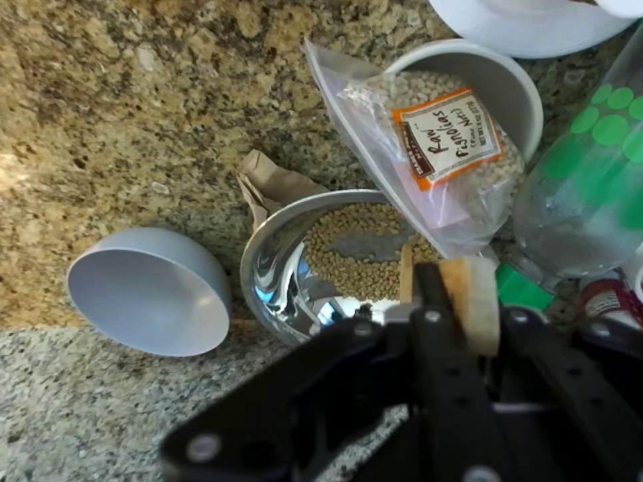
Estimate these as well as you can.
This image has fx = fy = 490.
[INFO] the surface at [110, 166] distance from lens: 498 millimeters
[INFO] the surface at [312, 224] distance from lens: 457 millimeters
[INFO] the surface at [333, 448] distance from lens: 113 millimeters
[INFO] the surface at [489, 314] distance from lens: 129 millimeters
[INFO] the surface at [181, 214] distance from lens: 527 millimeters
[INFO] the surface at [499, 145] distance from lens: 337 millimeters
